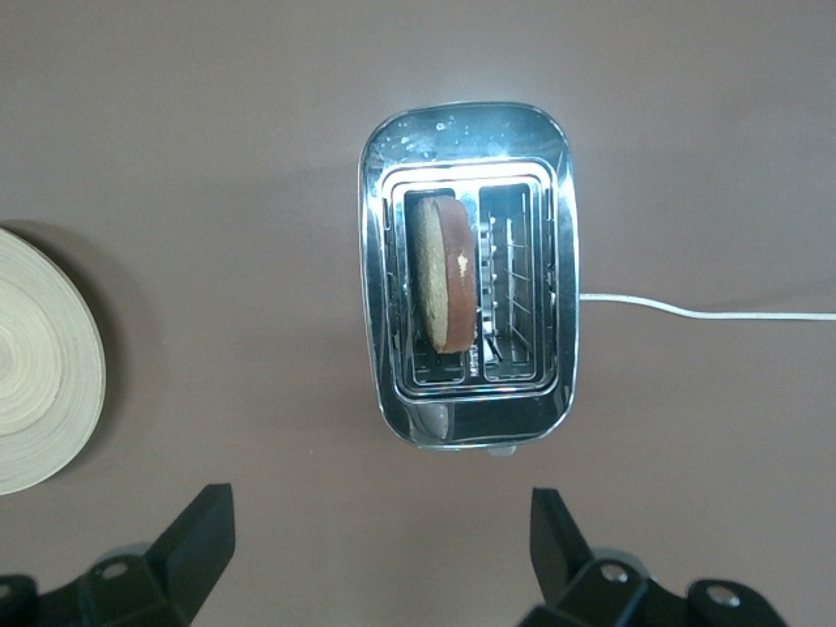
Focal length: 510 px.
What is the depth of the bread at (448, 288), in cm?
32.9
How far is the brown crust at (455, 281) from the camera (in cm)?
32.7
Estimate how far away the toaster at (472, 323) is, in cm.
36.6
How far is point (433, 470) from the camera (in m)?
0.578
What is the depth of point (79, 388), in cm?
53.6
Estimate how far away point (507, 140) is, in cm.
34.5
